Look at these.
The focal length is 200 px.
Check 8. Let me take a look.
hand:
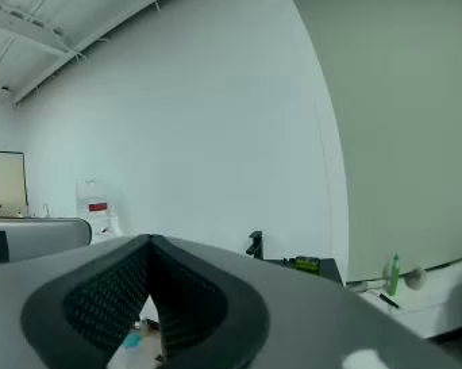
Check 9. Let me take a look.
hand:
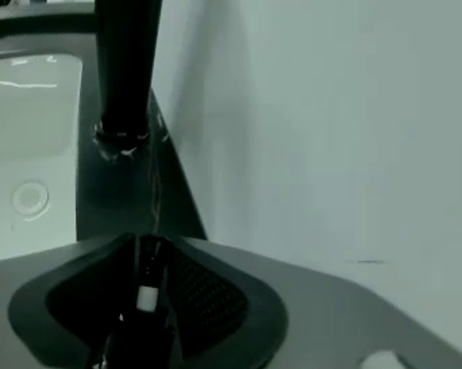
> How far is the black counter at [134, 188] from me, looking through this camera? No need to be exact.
17 cm from the camera.
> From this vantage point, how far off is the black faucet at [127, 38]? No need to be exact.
The black faucet at [127, 38] sits about 11 cm away.
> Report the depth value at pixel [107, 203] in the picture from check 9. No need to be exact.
Somewhere near 15 cm.
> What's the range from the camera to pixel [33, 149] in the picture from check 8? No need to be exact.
206 cm, roughly.
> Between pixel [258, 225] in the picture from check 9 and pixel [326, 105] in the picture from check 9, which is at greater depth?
pixel [258, 225] in the picture from check 9
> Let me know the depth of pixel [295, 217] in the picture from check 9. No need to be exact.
Somewhere near 10 cm.
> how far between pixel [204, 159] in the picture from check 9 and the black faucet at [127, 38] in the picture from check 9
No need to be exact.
Roughly 11 cm.
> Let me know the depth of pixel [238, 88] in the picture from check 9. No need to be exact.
I'd say 12 cm.
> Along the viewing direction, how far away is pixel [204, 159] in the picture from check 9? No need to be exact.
Pixel [204, 159] in the picture from check 9 sits about 17 cm away.
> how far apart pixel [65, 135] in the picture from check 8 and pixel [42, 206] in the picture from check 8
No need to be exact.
They're about 114 cm apart.
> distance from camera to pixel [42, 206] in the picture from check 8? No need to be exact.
Its depth is about 202 cm.
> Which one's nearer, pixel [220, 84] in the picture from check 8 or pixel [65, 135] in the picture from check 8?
Pixel [220, 84] in the picture from check 8.
